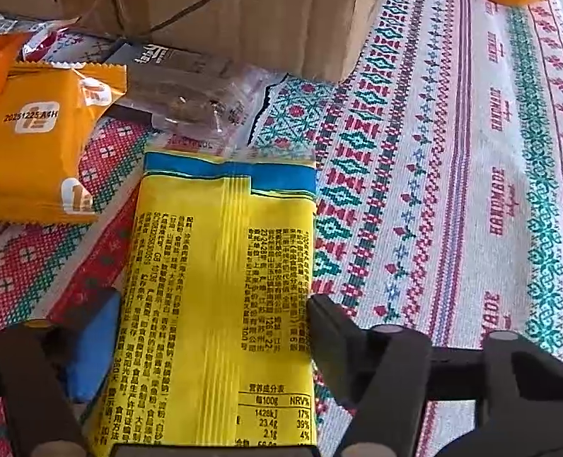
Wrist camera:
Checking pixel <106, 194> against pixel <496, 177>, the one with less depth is pixel <106, 194>.
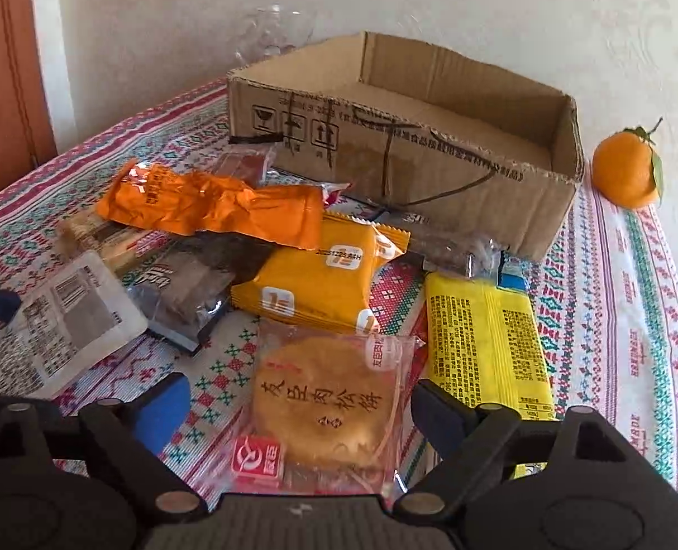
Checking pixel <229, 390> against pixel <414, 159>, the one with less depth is pixel <229, 390>.
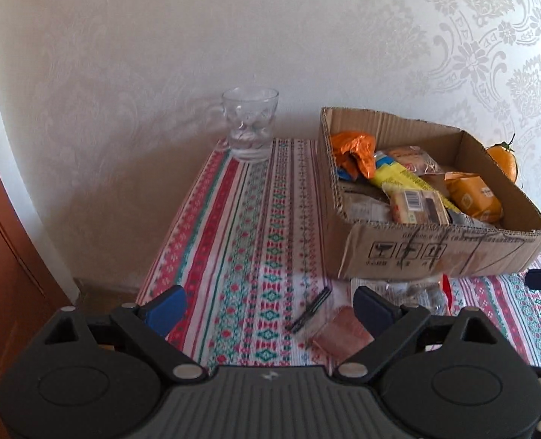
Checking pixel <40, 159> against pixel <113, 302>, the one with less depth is pixel <40, 159>.
